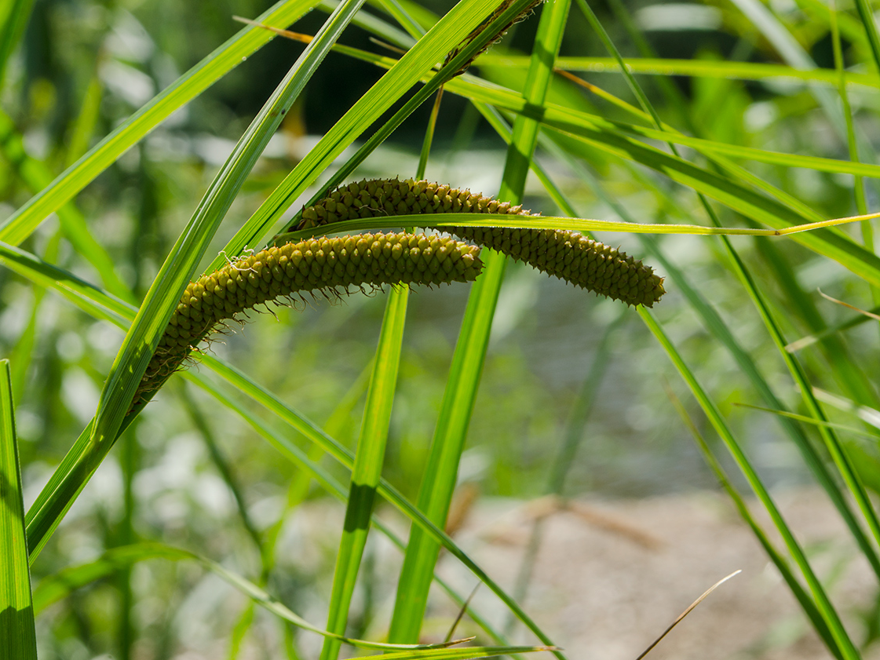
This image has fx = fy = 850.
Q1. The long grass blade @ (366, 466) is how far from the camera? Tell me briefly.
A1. From where the picture was taken, the long grass blade @ (366, 466) is about 0.139 m away.

